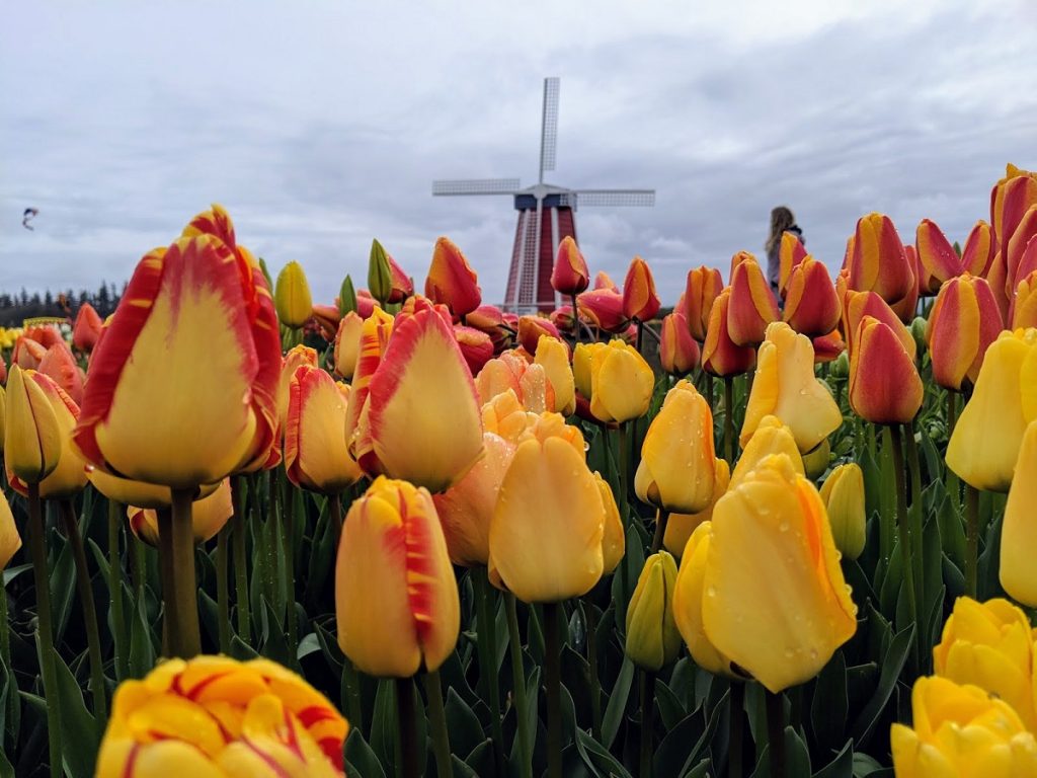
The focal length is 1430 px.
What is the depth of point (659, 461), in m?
0.61
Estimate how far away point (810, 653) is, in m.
0.44
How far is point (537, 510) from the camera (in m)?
0.48
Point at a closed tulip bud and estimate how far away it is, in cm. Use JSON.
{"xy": [175, 374], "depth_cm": 41.0}
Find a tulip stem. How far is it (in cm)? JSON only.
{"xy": [87, 609], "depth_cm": 65.3}
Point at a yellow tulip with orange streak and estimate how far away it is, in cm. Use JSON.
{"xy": [395, 581], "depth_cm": 42.0}
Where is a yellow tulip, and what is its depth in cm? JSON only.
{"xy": [775, 578], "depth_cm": 43.1}
